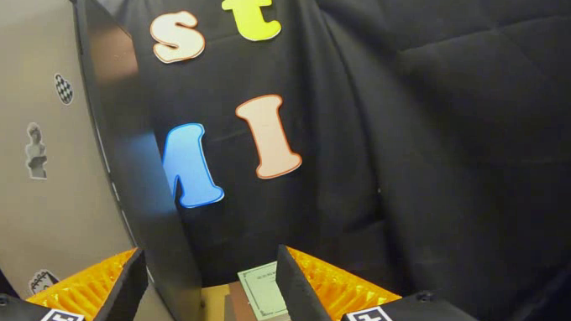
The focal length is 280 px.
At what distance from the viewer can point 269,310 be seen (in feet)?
1.781

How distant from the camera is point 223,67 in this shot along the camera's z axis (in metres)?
0.881

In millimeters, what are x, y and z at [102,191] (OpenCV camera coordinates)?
(-241, 53, 299)

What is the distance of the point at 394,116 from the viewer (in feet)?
2.609

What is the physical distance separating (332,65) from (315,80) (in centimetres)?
9.0

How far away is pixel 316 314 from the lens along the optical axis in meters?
0.088

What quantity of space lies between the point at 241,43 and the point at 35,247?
0.959 meters

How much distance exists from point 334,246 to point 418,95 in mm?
680

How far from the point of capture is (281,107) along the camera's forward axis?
3.073ft

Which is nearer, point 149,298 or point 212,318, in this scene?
point 149,298

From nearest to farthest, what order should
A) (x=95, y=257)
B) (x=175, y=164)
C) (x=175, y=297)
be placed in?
(x=95, y=257)
(x=175, y=297)
(x=175, y=164)

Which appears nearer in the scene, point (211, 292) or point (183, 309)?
point (183, 309)

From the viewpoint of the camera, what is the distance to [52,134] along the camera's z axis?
201 mm

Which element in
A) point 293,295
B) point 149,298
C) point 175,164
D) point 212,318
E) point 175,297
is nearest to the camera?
point 293,295

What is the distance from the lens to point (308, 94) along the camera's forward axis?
3.136 feet

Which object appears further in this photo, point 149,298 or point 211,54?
point 211,54

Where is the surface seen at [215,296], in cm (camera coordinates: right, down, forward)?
(-19.2, 50.5, 74.8)

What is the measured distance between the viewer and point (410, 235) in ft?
2.678

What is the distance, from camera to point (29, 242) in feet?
0.427

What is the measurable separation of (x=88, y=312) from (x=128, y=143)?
40.5 cm

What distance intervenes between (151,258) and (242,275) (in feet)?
1.381

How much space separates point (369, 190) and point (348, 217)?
13.4 cm

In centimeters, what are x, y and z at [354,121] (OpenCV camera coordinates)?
(24.9, -15.0, 91.7)
